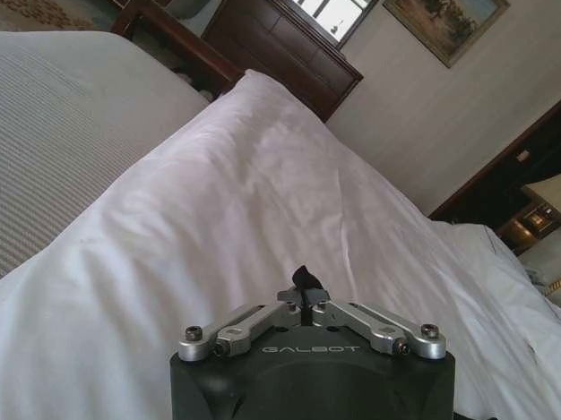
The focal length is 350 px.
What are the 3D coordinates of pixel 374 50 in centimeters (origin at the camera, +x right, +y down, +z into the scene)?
(80.7, -137.5, 305.2)

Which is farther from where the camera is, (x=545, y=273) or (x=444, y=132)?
(x=444, y=132)

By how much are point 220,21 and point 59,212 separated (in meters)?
2.503

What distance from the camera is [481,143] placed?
131.59 inches

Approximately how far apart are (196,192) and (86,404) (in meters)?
0.282

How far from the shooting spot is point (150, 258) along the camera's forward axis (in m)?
0.313

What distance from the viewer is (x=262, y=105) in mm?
1012

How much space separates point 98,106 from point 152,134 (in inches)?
5.07

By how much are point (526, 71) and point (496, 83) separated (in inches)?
9.61

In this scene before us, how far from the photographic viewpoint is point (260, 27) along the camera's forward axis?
2594 mm

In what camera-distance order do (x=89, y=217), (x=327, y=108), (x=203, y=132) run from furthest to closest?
(x=327, y=108) > (x=203, y=132) > (x=89, y=217)

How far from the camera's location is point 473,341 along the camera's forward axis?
2.339 feet

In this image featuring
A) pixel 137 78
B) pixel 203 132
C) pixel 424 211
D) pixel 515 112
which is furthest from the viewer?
pixel 424 211

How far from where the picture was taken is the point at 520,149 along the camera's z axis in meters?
3.182

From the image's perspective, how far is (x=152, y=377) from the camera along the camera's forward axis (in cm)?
22.8

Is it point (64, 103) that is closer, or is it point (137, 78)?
point (64, 103)

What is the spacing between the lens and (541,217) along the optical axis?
2249mm

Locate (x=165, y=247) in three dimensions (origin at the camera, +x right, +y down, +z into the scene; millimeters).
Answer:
(-109, 36, 335)

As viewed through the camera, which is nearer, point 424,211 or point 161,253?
point 161,253

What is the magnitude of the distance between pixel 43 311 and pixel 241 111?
2.339ft

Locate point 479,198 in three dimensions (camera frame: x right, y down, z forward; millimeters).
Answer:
(1911, -112, 3383)

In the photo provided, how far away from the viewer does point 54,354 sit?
0.209 m

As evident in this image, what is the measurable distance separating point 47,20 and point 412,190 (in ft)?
10.552
